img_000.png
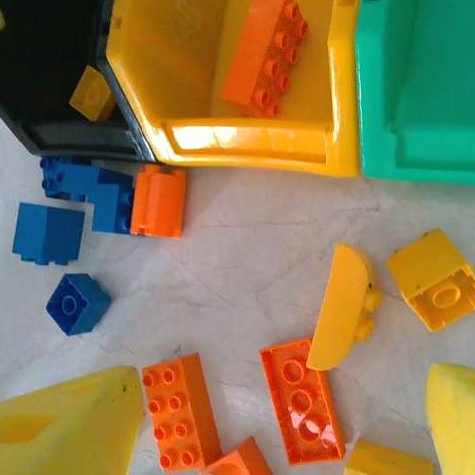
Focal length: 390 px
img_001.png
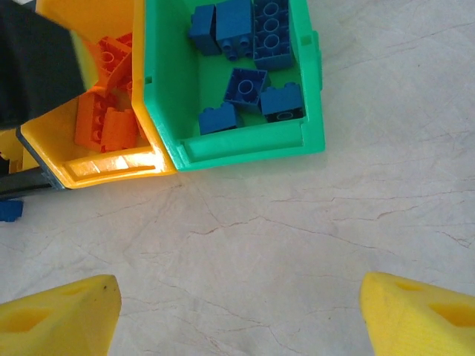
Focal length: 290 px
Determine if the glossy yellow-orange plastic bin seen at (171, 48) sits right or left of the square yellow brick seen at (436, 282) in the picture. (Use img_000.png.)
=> Left
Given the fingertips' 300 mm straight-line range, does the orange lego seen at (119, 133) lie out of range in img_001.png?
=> No
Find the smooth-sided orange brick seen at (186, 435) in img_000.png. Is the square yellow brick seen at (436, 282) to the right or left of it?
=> Right
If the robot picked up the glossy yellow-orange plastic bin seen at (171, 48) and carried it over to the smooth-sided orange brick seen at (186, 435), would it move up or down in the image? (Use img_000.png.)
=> Down
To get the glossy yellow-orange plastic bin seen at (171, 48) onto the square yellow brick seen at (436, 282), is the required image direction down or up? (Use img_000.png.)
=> Down
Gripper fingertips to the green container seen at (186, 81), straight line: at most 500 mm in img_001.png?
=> Yes
